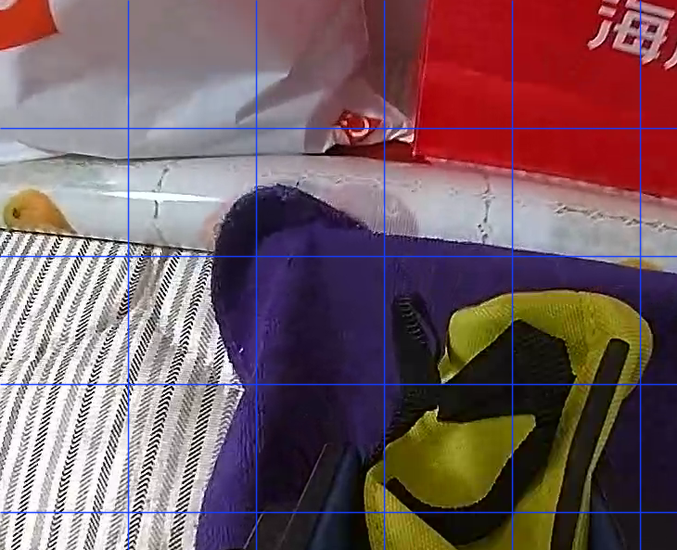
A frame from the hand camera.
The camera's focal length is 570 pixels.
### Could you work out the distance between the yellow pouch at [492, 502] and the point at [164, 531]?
Going straight from the yellow pouch at [492, 502] to the point at [164, 531] covers 4.8 in.

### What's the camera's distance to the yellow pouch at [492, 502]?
Along the camera's viewing axis, the yellow pouch at [492, 502] is 3.8 in out.

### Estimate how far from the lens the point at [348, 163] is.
The point at [348, 163] lies at roughly 8.7 in from the camera.

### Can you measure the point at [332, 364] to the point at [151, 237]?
The distance separating the point at [332, 364] and the point at [151, 237] is roughly 3.8 in.

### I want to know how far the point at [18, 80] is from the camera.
The scene depth at the point at [18, 80] is 7.0 in.

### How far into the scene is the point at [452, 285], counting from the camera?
The z-distance from the camera to the point at [452, 285] is 7.3 in.

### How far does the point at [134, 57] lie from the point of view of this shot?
Looking through the camera, the point at [134, 57] is about 7.2 in away.

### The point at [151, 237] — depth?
Measured from the camera, the point at [151, 237] is 8.9 in away.

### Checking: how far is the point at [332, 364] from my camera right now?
In this image, the depth of the point at [332, 364] is roughly 7.2 in.

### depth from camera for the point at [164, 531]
The camera sees the point at [164, 531] at a depth of 6.7 in.

